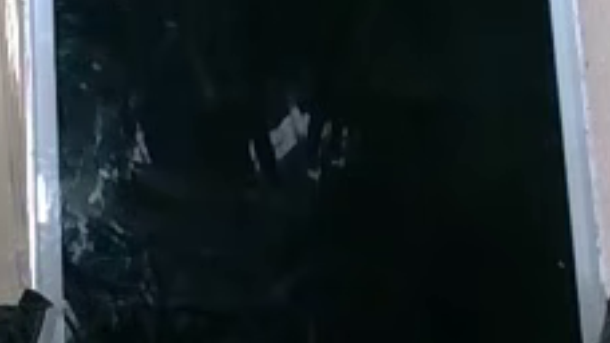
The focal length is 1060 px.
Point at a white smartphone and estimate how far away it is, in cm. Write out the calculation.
Position in the image: (309, 194)
Opposite edges: (27, 189), (585, 147)
Size in pixels = √((585 − 27)² + (189 − 147)²) = 560 px
Physical size ≈ 5.3 cm
Depth = focal length × physical size / size in pixels = 1060 × 5.3 / 560 = 10.0 cm
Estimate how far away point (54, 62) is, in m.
0.100
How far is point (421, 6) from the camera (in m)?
0.102
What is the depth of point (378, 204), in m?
0.099
